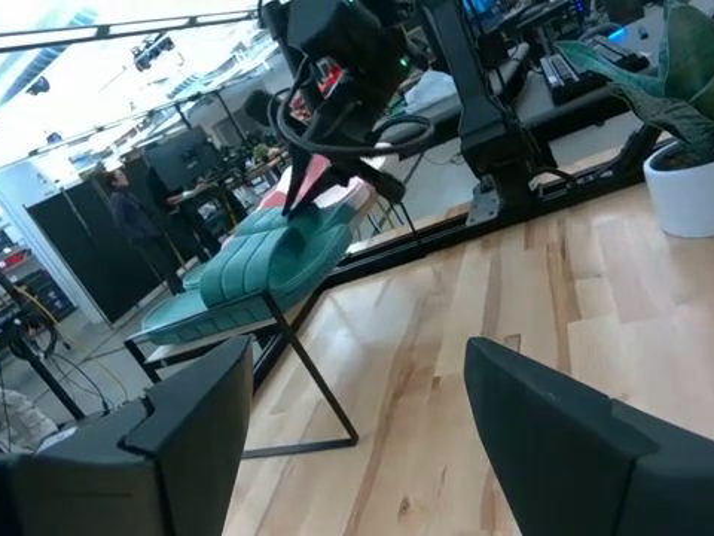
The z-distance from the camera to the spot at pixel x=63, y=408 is 3.2 m.
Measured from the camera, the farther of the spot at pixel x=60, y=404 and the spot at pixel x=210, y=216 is the spot at pixel x=210, y=216.
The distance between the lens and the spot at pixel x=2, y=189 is 4.1 m.
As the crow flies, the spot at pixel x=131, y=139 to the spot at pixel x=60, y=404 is 2.7 m.
